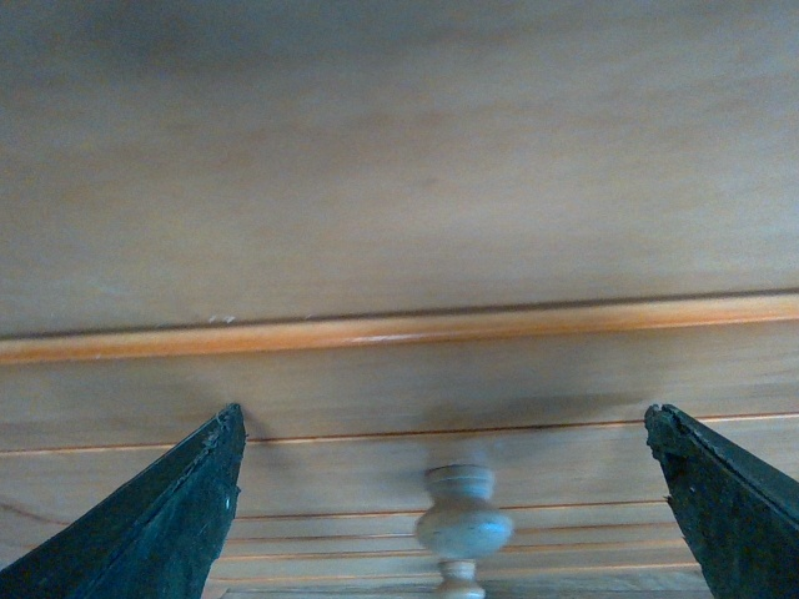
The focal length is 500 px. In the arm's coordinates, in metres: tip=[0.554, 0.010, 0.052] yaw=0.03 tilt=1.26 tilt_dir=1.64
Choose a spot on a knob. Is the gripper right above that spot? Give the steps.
Knob: at (462, 524)
Spot straight below the gripper: (439, 416)
Error right in the picture ≈ 0.003 m
Error up in the picture ≈ -0.006 m
Picture right, in the arm's axes = (cos(yaw), sin(yaw)) = (cos(0.03), sin(0.03)) = (1.000, 0.030)
Picture up, in the arm's axes = (-sin(yaw), cos(yaw)) = (-0.030, 1.000)
Move = error right · picture right + error up · picture up = 0.003 · (1.000, 0.030) + (-0.006) · (-0.030, 1.000) = (0.003, -0.006) m
Target = tip + move = (0.554, 0.010) + (0.003, -0.006) = (0.557, 0.004) m
Distance to move = √(0.003² + (-0.006)²) = 0.007 m
Lined up (within 0.02 m)? 0.007 < 0.02, so yes
